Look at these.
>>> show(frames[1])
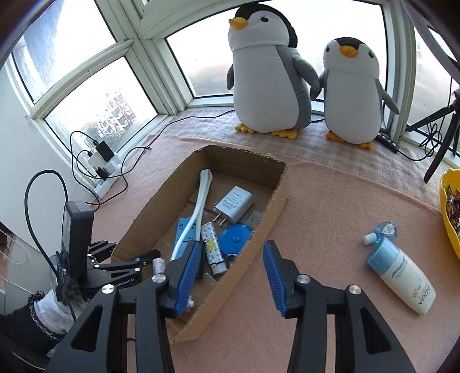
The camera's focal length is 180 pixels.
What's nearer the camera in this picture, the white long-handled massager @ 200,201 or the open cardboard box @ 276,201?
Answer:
the open cardboard box
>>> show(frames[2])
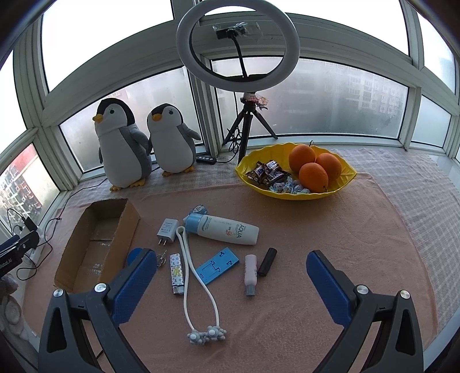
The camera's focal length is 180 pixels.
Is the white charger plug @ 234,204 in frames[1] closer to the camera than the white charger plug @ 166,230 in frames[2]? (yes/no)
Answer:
yes
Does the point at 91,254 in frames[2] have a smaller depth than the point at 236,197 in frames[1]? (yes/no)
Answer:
no
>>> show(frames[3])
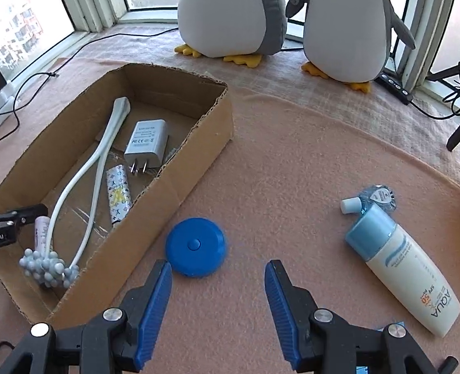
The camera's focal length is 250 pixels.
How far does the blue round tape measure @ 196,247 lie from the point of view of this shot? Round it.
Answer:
0.20 m
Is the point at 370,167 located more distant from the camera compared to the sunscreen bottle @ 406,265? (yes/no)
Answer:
yes
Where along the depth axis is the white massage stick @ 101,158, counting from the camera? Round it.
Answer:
0.24 m
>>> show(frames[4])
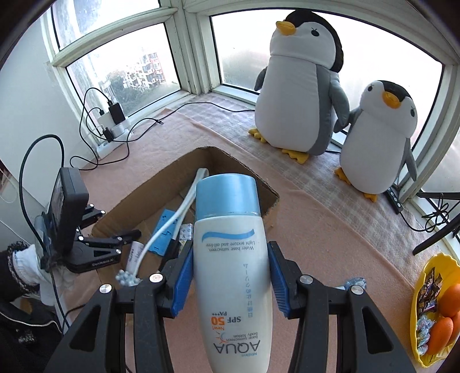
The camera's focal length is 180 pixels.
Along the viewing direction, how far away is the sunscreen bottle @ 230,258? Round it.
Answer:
0.09 m
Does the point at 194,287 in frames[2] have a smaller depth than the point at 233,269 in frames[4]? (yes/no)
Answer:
no
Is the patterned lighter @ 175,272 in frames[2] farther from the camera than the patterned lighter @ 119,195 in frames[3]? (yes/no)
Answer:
yes
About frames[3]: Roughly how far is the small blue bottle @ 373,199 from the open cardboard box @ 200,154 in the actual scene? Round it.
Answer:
0.16 m
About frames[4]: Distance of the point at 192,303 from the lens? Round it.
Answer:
0.21 m
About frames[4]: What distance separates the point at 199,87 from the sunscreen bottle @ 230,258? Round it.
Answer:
0.66 m
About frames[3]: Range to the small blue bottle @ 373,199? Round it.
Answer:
0.20 m
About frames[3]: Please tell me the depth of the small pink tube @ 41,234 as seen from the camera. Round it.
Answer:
0.20 m
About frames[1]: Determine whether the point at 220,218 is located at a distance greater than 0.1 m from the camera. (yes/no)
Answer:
yes
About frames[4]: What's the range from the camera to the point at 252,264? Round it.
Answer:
0.09 m
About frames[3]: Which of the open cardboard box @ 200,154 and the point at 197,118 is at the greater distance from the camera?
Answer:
the point at 197,118
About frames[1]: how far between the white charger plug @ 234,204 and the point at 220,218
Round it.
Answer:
0.04 m
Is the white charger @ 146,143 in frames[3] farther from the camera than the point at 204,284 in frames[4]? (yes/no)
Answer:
yes
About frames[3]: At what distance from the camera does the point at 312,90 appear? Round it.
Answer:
0.31 m
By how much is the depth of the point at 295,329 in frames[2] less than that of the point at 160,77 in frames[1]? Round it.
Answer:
0.29 m
